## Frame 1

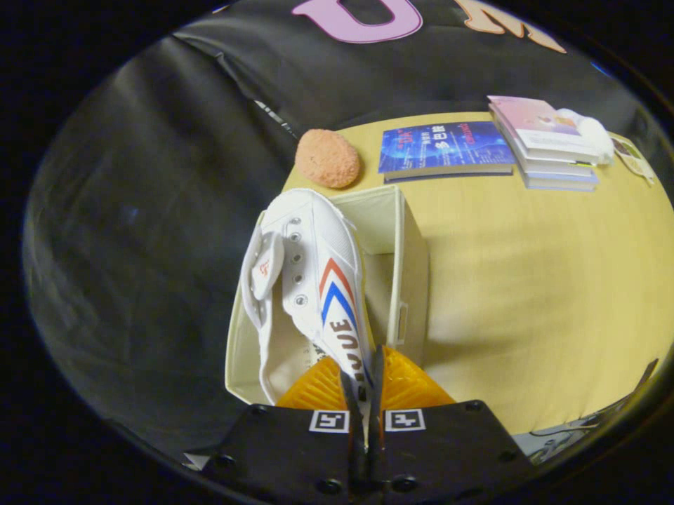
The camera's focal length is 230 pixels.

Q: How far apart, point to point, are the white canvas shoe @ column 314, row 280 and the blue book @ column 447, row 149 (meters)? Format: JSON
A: {"estimate_m": 0.406}
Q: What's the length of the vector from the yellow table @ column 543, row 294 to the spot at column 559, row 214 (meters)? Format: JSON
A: {"estimate_m": 0.171}
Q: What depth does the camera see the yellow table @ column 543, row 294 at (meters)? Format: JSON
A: {"estimate_m": 0.217}
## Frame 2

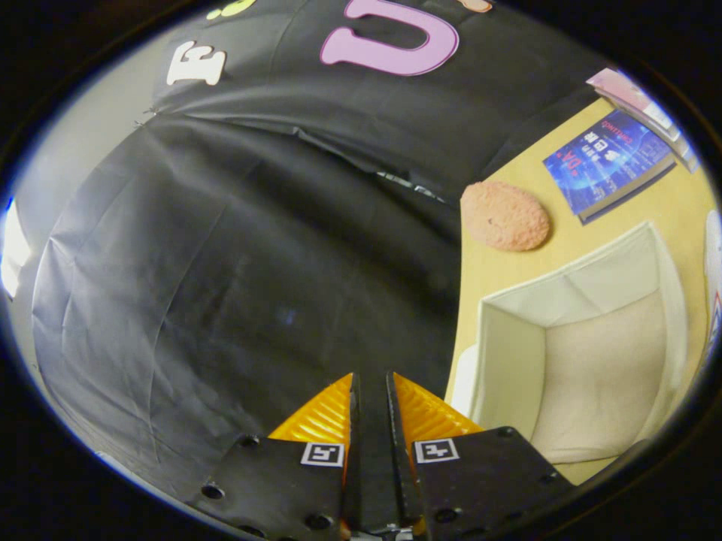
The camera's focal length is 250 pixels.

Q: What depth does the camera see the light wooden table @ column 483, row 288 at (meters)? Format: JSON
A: {"estimate_m": 0.463}
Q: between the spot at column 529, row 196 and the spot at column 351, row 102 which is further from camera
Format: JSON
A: {"estimate": "spot at column 351, row 102"}
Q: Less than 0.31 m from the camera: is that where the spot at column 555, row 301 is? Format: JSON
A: {"estimate": true}
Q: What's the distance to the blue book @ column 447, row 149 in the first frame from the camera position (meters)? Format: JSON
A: {"estimate_m": 0.367}
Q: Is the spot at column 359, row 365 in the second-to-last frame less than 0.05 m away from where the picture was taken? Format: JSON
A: {"estimate": false}
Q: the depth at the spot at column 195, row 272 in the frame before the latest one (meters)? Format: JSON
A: {"estimate_m": 0.554}
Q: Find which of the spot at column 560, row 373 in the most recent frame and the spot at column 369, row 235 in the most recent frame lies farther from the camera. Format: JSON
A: {"estimate": "spot at column 369, row 235 in the most recent frame"}
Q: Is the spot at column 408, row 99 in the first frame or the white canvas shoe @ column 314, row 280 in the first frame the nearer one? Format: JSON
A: {"estimate": "white canvas shoe @ column 314, row 280 in the first frame"}
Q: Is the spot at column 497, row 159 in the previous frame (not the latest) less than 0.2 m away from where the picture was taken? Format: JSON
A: {"estimate": false}
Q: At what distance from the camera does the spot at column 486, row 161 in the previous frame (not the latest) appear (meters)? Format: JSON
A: {"estimate_m": 0.315}
